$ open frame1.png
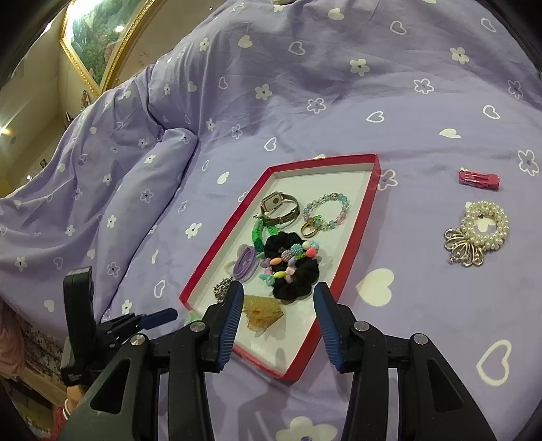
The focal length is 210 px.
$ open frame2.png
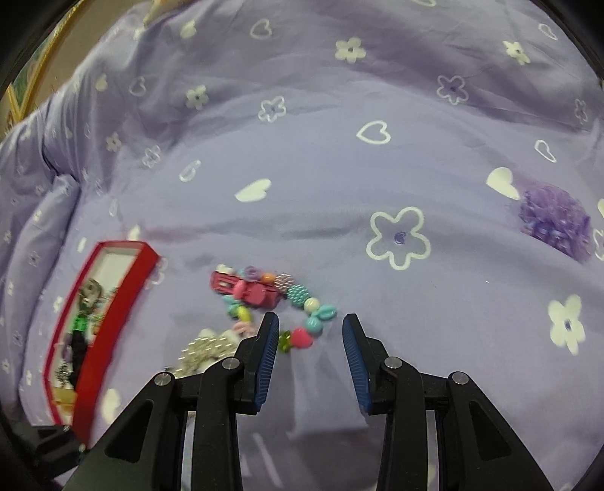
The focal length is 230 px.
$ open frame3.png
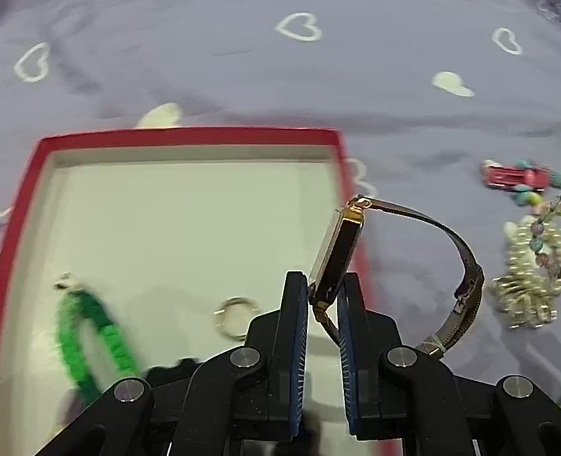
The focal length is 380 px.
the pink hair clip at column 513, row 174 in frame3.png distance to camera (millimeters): 248
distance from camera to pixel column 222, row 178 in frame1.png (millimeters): 495
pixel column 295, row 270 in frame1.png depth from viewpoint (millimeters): 216
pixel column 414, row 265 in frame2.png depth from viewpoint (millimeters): 132
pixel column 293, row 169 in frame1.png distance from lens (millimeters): 360
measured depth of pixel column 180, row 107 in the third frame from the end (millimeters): 584
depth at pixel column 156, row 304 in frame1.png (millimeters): 329
